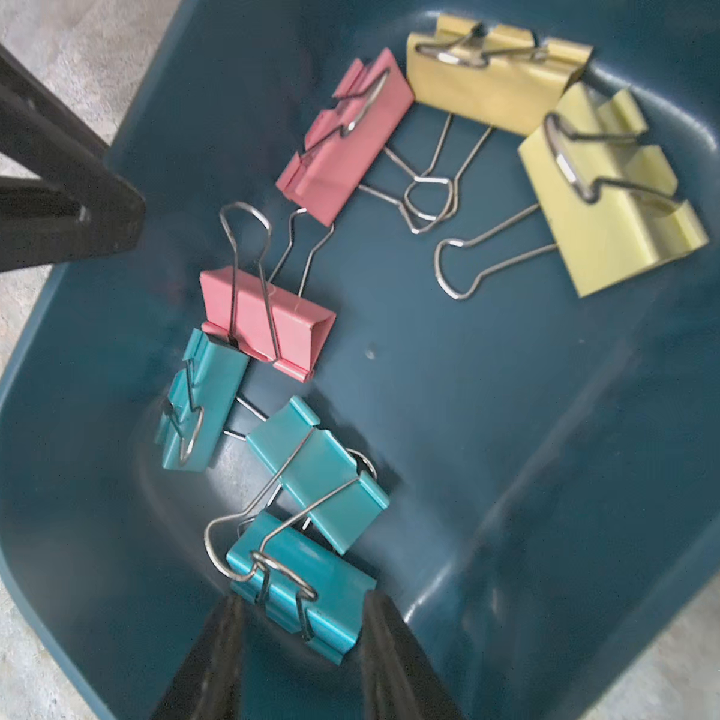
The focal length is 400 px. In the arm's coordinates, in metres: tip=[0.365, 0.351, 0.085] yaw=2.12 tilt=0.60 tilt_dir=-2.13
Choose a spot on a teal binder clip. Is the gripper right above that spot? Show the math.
Teal binder clip: at (317, 585)
Spot straight below the gripper: (345, 545)
Gap right in the image ≈ -0.010 m
Gap up in the image ≈ -0.013 m
Image right, in the arm's axes = (cos(yaw), sin(yaw)) = (cos(2.12), sin(2.12)) = (-0.522, 0.853)
Image up, in the arm's axes = (-sin(yaw), cos(yaw)) = (-0.853, -0.522)
Move = gap right * image right + gap up * image up = -0.010 * (-0.522, 0.853) + (-0.013) * (-0.853, -0.522) = (0.016, -0.002) m
Goal = tip + move = (0.365, 0.351) + (0.016, -0.002) = (0.381, 0.349) m
Length of the move = sqrt(0.016^2 + (-0.002)^2) = 0.016 m
Lined up (within 0.02 m)? 0.016 < 0.02, so yes
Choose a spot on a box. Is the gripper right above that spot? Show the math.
Box: at (522, 437)
Spot straight below the gripper: (345, 545)
Gap right in the image ≈ 0.058 m
Gap up in the image ≈ 0.037 m
Image right, in the arm's axes = (cos(yaw), sin(yaw)) = (cos(2.12), sin(2.12)) = (-0.522, 0.853)
Image up, in the arm's axes = (-sin(yaw), cos(yaw)) = (-0.853, -0.522)
Move = gap right * image right + gap up * image up = 0.058 * (-0.522, 0.853) + 0.037 * (-0.853, -0.522) = (-0.062, 0.030) m
Goal = tip + move = (0.365, 0.351) + (-0.062, 0.030) = (0.303, 0.381) m
Length of the move = sqrt((-0.062)^2 + 0.030^2) = 0.069 m
Lined up (within 0.02 m)? 0.069 >= 0.02, so no
